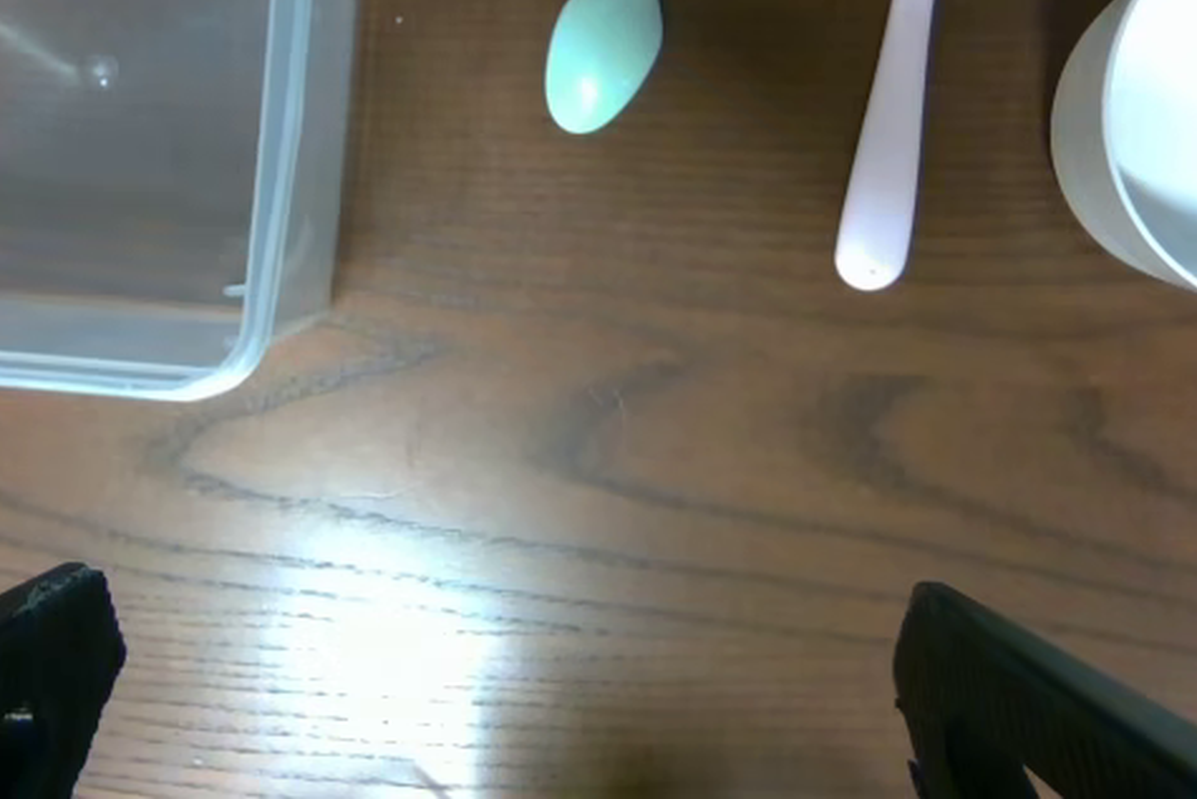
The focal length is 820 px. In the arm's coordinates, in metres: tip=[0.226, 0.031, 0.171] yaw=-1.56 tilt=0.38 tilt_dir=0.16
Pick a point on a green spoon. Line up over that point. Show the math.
Green spoon: at (611, 21)
Spot straight below the gripper: (529, 416)
Gap right in the picture ≈ 0.025 m
Gap up in the picture ≈ 0.127 m
Picture right, in the arm's axes = (cos(yaw), sin(yaw)) = (cos(-1.56), sin(-1.56)) = (0.011, -1.000)
Picture up, in the arm's axes = (-sin(yaw), cos(yaw)) = (1.000, 0.011)
Move = gap right · picture right + gap up · picture up = 0.025 · (0.011, -1.000) + 0.127 · (1.000, 0.011) = (0.127, -0.024) m
Target = tip + move = (0.226, 0.031) + (0.127, -0.024) = (0.353, 0.007) m
Length of the move = √(0.127² + (-0.024)²) = 0.129 m
Lined up already (within 0.02 m)? 0.129 ≥ 0.02, so no
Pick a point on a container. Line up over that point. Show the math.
Container: at (23, 84)
Spot straight below the gripper: (529, 416)
Gap right in the picture ≈ -0.175 m
Gap up in the picture ≈ 0.114 m
Picture right, in the arm's axes = (cos(yaw), sin(yaw)) = (cos(-1.56), sin(-1.56)) = (0.011, -1.000)
Picture up, in the arm's axes = (-sin(yaw), cos(yaw)) = (1.000, 0.011)
Move = gap right · picture right + gap up · picture up = -0.175 · (0.011, -1.000) + 0.114 · (1.000, 0.011) = (0.112, 0.176) m
Target = tip + move = (0.226, 0.031) + (0.112, 0.176) = (0.338, 0.207) m
Length of the move = √(0.112² + 0.176²) = 0.209 m
Lined up already (within 0.02 m)? 0.209 ≥ 0.02, so no
